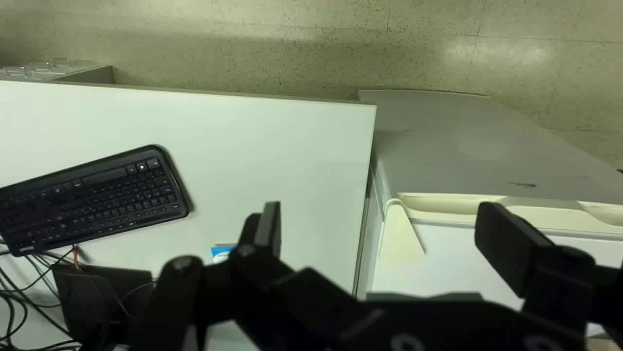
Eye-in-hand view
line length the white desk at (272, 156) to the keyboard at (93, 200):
41 centimetres
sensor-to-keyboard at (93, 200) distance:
77 centimetres
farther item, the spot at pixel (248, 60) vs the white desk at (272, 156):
the spot at pixel (248, 60)
